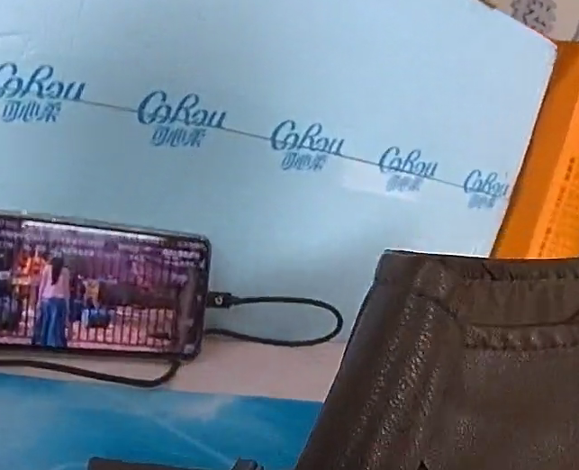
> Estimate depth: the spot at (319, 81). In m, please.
0.409
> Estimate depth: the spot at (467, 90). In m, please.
0.472
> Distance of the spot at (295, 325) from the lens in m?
0.460
